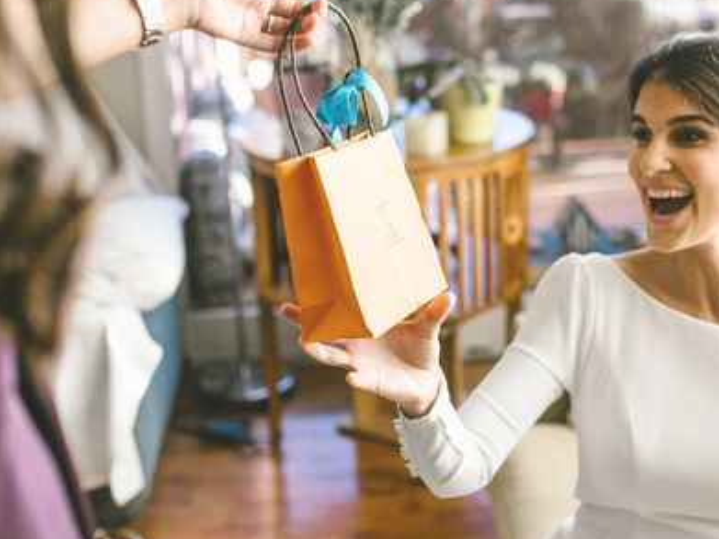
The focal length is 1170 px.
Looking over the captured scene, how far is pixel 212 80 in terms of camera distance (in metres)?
3.60

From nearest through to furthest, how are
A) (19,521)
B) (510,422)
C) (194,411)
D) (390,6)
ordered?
1. (19,521)
2. (510,422)
3. (390,6)
4. (194,411)

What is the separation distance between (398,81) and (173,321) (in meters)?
0.94

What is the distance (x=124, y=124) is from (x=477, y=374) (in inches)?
49.0

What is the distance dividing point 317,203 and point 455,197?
1.63 meters

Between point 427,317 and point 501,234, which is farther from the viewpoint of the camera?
point 501,234

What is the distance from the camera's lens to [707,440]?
4.81 ft

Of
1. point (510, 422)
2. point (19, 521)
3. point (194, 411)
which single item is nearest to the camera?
point (19, 521)

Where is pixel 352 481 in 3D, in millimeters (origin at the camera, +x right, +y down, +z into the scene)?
(-17, 521, 2913)

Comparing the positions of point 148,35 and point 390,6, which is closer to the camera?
point 148,35

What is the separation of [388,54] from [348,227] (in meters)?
1.75

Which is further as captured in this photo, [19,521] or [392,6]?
[392,6]

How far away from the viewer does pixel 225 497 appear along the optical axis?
288 cm

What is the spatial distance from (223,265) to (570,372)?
2121 mm

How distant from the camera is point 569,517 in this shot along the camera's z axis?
1809mm

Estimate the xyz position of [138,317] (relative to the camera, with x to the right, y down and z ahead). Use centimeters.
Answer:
(-50, 11, 268)

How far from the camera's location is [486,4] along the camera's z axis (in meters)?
3.50

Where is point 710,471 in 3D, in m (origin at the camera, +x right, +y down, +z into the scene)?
(0.44, 0.25, 1.46)

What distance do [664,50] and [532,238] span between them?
6.75 ft

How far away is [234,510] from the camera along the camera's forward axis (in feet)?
9.24

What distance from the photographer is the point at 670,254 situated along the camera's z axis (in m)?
1.60

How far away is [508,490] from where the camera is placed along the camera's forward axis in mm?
2066

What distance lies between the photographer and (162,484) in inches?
116
